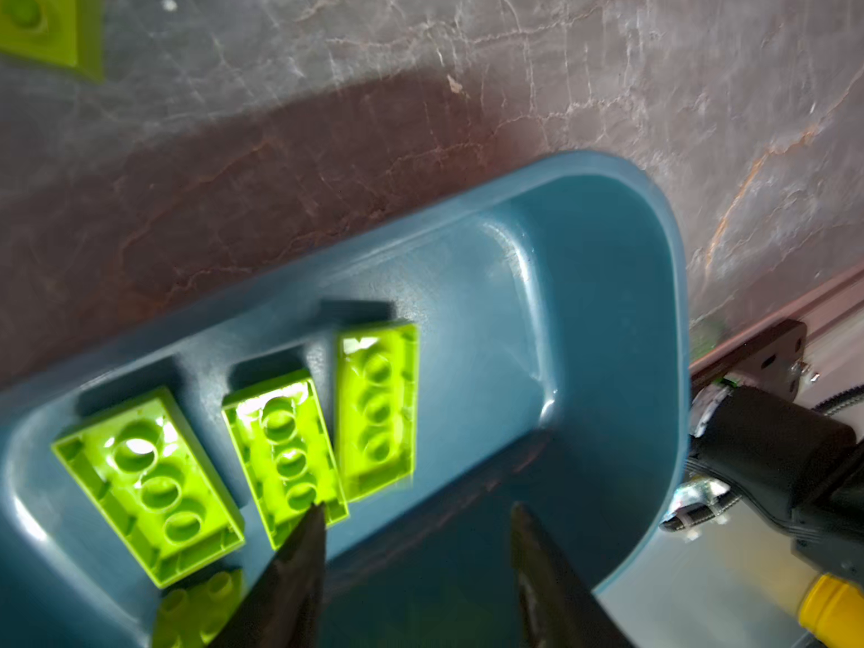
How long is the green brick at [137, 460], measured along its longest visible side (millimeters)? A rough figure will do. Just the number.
66
